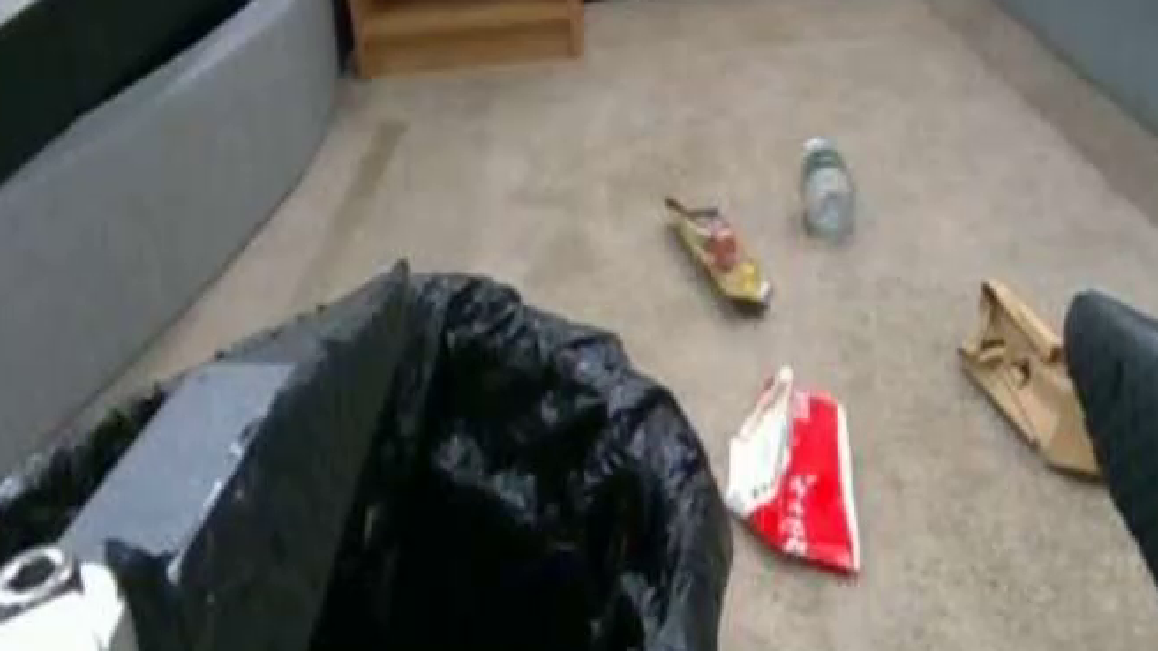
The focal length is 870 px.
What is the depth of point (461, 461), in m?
0.351
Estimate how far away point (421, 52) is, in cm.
153.7
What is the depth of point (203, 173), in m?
0.988
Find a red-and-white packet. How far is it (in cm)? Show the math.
Pixel: (789, 454)
Opposite edges: (777, 373), (796, 558)
Size in pixels = sqrt((796 - 777)^2 + (558 - 373)^2) = 186 px
Real size ≈ 14.5 cm
Distance = focal length * real size / size in pixels = 870 * 14.5 / 186 = 67.8 cm
